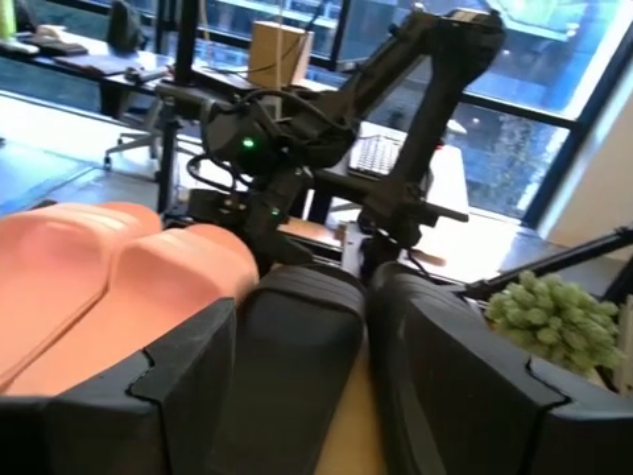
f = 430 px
Prompt: What is the fingertip distance to the black slide at pixel <300, 322>? (Unit: cm) No need to be exact. Answer in JSON.
Response: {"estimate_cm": 21}

